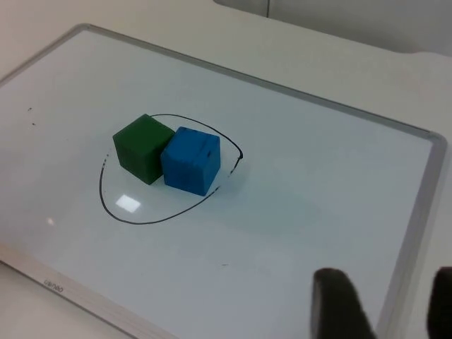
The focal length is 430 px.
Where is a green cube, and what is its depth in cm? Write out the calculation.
Location: (140, 143)
Opposite edges: (127, 170), (159, 122)
Apparent size = sqrt((159 - 127)^2 + (170 - 122)^2) = 58 px
Real size: about 6.7 cm
Depth = focal length * real size / apparent size = 430 * 6.7 / 58 = 49.7 cm
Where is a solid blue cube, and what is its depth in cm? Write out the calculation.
Location: (191, 157)
Opposite edges: (181, 189), (199, 131)
Apparent size = sqrt((199 - 181)^2 + (189 - 131)^2) = 61 px
Real size: about 6.7 cm
Depth = focal length * real size / apparent size = 430 * 6.7 / 61 = 47.2 cm
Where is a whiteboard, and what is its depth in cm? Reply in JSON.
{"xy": [325, 183], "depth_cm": 48.7}
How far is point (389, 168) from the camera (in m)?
0.50
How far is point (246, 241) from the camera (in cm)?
43.6
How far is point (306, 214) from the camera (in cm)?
45.9
